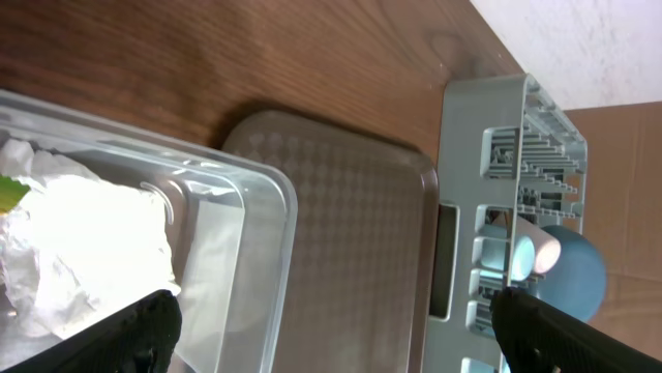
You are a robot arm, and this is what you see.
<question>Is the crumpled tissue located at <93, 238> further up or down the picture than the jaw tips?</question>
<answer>up</answer>
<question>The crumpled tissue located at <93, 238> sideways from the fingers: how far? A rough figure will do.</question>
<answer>left: 5 in</answer>
